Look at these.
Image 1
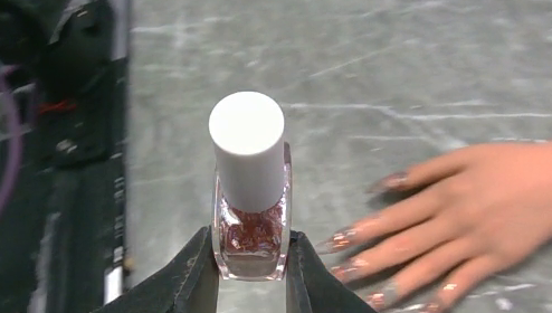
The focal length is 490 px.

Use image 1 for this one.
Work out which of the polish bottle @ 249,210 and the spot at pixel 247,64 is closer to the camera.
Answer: the polish bottle @ 249,210
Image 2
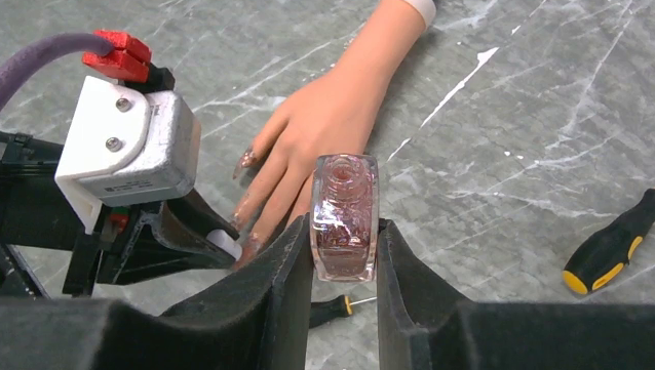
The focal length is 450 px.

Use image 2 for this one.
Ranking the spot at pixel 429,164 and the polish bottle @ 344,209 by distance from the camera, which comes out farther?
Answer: the spot at pixel 429,164
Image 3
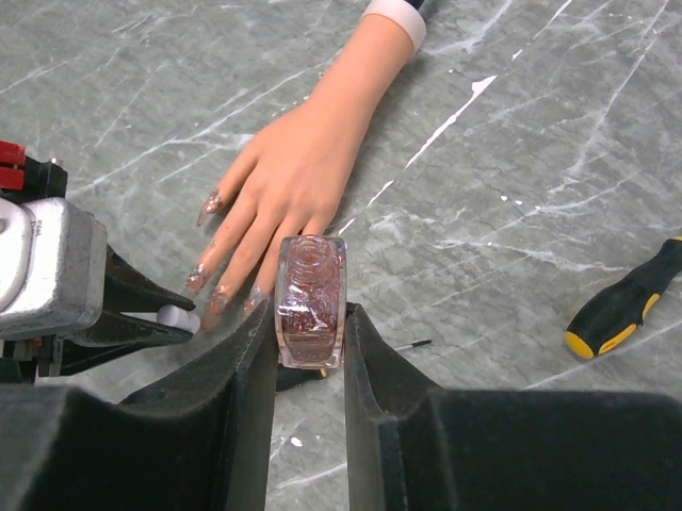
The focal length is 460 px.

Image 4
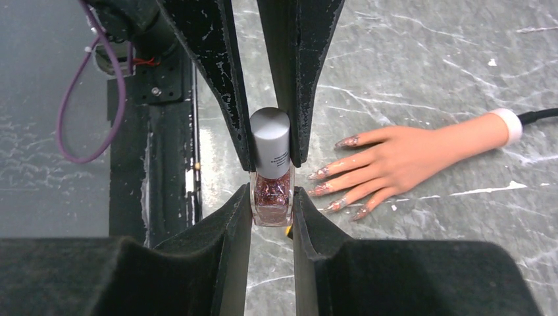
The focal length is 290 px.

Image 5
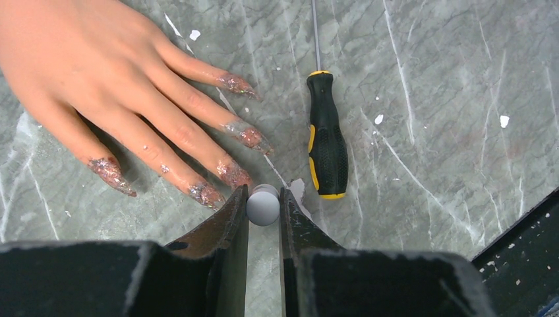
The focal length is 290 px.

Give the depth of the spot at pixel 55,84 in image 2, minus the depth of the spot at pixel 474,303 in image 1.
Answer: 15.8 centimetres
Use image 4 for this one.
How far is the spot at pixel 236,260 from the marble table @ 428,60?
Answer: 43.1 centimetres
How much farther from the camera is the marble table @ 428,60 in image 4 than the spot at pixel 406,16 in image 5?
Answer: 20.4 centimetres
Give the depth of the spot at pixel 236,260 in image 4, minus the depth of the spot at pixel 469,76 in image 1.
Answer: -30.5 centimetres
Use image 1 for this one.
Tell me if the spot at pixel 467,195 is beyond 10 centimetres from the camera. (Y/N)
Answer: Y
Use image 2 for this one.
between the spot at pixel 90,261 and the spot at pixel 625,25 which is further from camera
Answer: the spot at pixel 625,25
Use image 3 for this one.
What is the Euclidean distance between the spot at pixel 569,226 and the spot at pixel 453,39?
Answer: 17.2 centimetres
